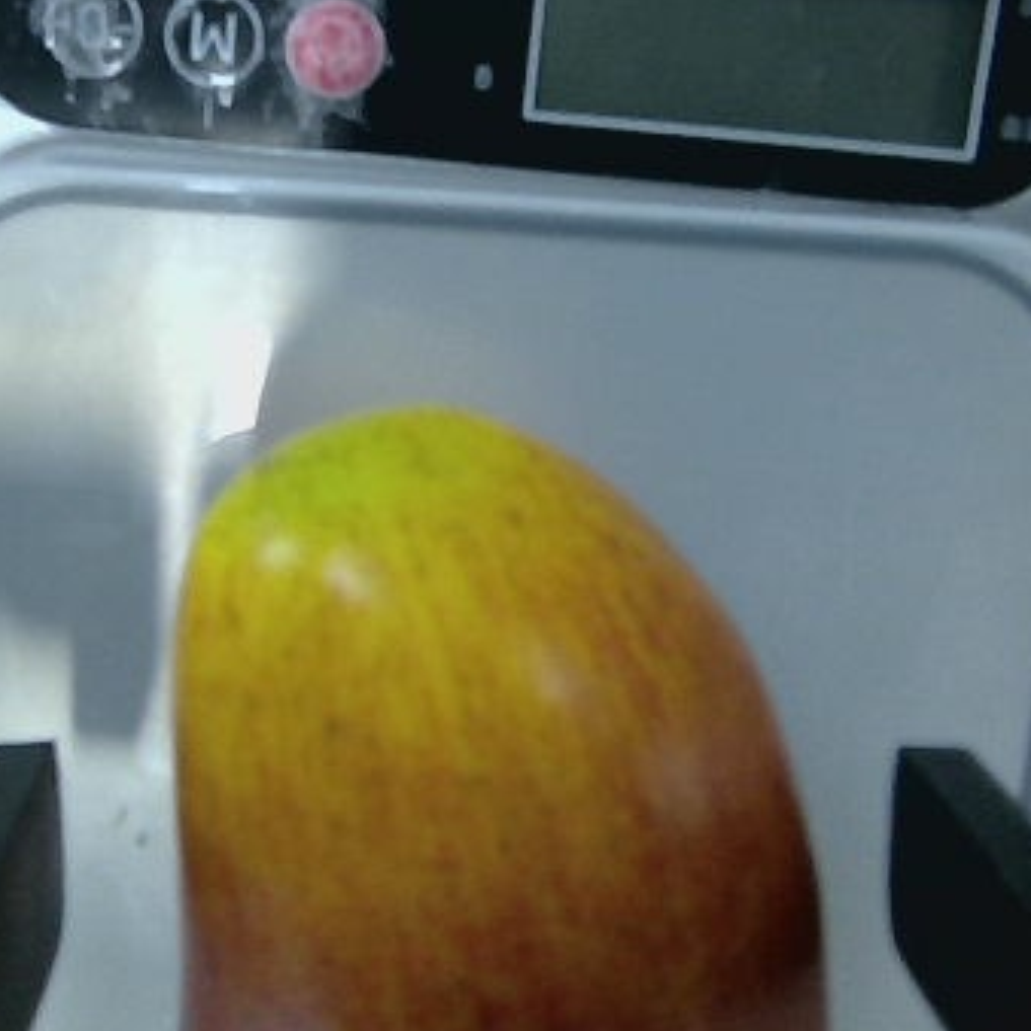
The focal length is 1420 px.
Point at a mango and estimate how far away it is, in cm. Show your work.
Pixel: (491, 755)
Edge pixels: (177, 732), (777, 732)
Apparent span = 777 − 177 = 600 px
Real span ≈ 5.3 cm
Distance = focal length × real span ÷ apparent span = 1420 × 5.3 ÷ 600 = 12.5 cm
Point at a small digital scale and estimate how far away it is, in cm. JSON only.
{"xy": [871, 390], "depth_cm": 16.4}
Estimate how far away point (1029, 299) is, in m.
0.162
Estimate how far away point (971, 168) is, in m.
0.168
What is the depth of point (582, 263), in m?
0.161
